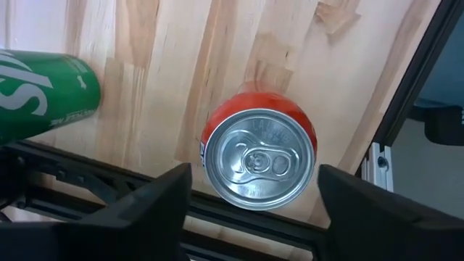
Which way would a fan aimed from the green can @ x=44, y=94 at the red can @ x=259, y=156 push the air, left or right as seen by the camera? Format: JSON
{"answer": "right"}
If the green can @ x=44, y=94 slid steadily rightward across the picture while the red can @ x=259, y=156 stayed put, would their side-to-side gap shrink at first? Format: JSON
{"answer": "yes"}
